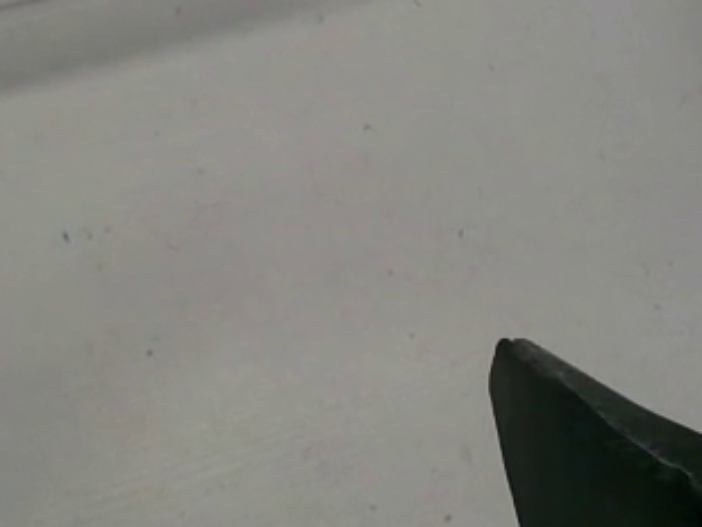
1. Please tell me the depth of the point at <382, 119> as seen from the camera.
45.1 centimeters
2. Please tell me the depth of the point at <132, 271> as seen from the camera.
38.5 centimeters
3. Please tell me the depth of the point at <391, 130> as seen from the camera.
45.0 centimeters
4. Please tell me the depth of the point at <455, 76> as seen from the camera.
47.4 centimeters
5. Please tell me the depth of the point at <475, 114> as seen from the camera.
46.9 centimeters
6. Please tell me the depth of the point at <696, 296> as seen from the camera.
46.8 centimeters
